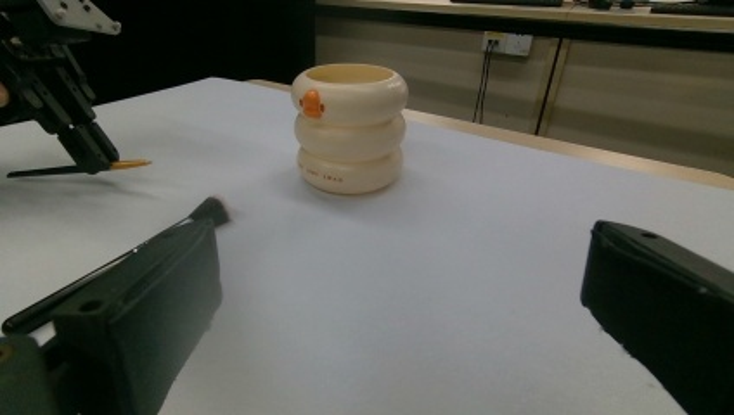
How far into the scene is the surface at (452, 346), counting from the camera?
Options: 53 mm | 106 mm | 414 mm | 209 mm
209 mm

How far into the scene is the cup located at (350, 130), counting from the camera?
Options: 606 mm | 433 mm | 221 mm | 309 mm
309 mm

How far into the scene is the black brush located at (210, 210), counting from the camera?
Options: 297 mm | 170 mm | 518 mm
297 mm

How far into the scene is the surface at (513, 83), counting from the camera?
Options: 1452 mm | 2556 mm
1452 mm

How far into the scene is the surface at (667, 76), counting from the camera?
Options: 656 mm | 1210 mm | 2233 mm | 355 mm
1210 mm

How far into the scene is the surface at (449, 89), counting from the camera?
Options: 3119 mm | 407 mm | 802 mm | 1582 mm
1582 mm

